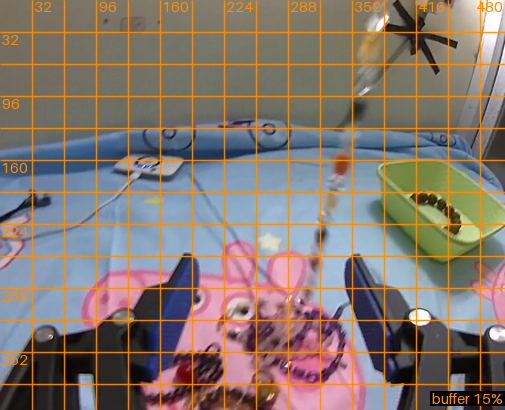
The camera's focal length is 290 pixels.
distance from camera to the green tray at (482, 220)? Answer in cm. 33.3
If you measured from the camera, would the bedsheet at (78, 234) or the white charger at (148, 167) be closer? bedsheet
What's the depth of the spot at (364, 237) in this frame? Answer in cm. 32.6
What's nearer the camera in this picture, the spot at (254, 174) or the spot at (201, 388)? spot at (201, 388)
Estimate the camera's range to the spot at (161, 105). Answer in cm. 40.4
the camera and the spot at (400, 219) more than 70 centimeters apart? no
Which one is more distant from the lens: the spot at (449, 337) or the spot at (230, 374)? spot at (230, 374)
